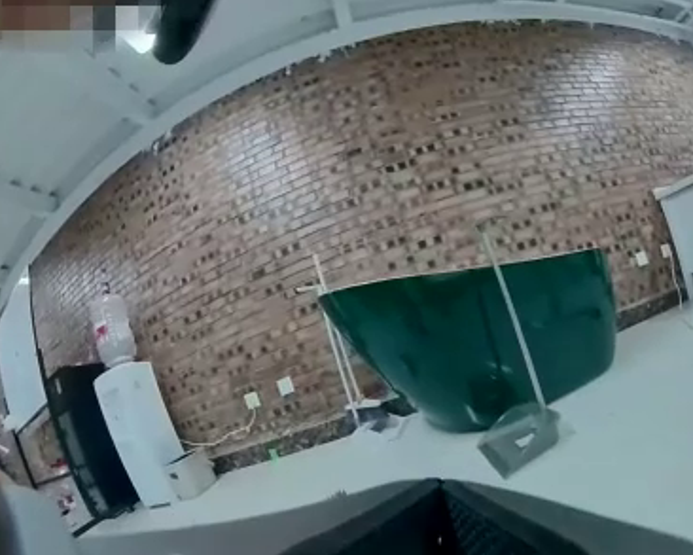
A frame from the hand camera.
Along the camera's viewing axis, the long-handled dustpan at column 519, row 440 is 64 cm out.
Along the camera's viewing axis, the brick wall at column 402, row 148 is 166 cm out.
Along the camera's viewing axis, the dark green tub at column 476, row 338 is 83 cm out.
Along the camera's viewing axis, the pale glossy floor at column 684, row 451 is 25 cm out.
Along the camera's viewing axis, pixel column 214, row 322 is 178 cm out.
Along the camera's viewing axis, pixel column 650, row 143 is 128 cm out.
